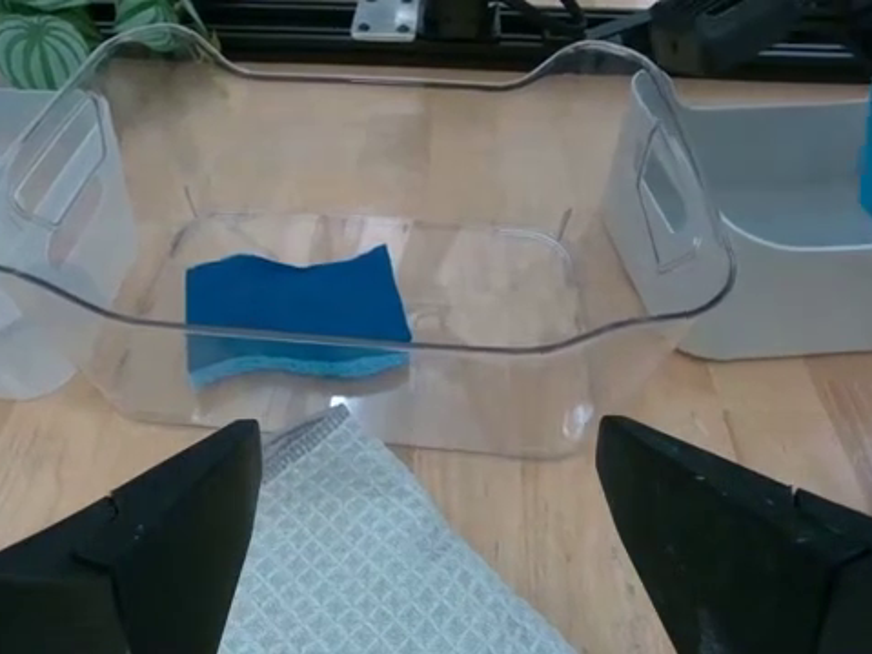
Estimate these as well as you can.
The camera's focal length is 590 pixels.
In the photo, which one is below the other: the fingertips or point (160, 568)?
Point (160, 568)
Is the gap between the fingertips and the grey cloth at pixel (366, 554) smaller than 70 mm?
No
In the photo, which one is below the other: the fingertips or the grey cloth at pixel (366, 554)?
The grey cloth at pixel (366, 554)
